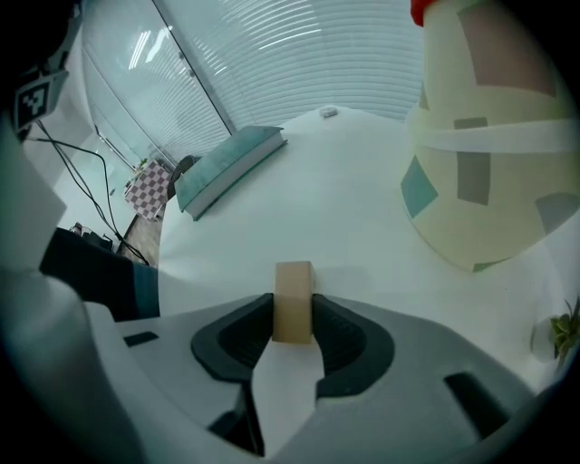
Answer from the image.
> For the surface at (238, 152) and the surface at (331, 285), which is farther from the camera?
surface at (238, 152)
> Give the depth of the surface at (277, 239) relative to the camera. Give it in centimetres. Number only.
15.2
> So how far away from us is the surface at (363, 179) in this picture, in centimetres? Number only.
15.9
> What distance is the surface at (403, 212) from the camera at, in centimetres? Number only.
12.4
